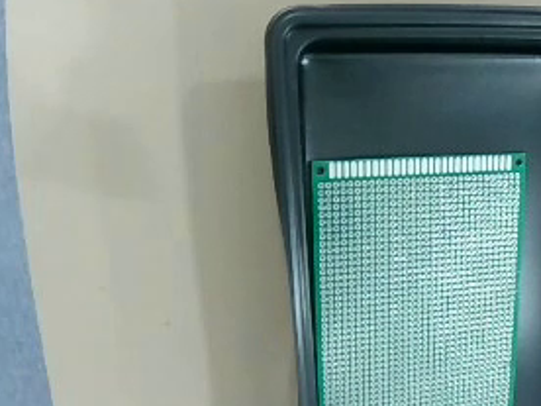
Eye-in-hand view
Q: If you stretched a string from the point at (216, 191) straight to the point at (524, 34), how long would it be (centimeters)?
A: About 11.1 cm.
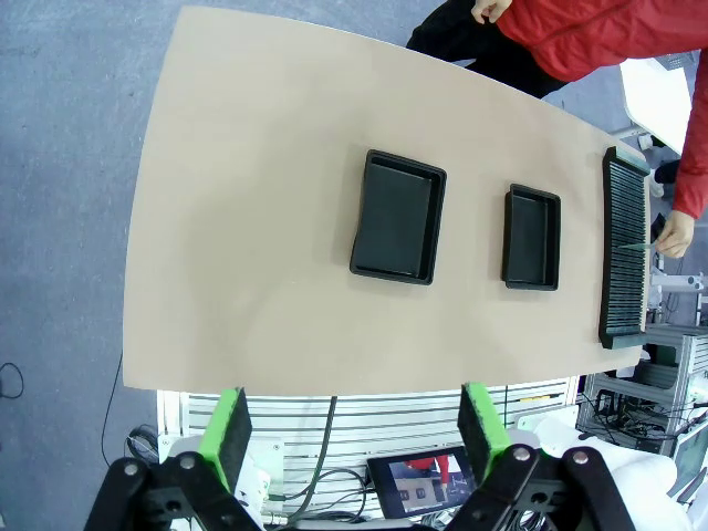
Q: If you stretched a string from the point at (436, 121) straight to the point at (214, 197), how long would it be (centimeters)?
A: About 39.2 cm.
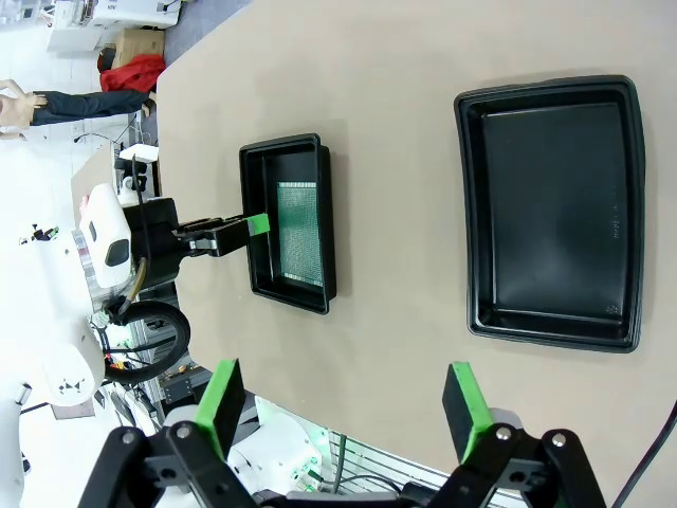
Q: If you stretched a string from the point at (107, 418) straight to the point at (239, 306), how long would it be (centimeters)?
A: About 276.3 cm.
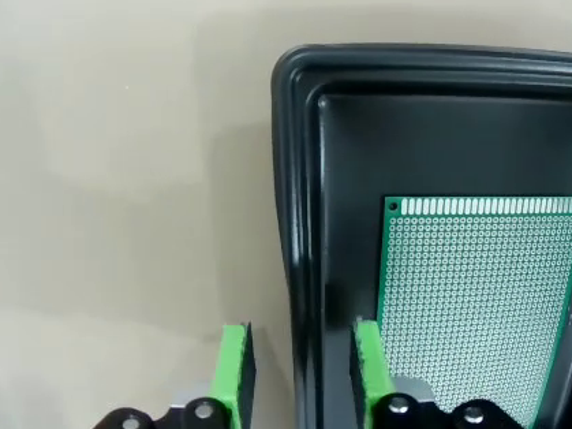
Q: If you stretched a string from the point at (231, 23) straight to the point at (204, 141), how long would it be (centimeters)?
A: About 3.9 cm.
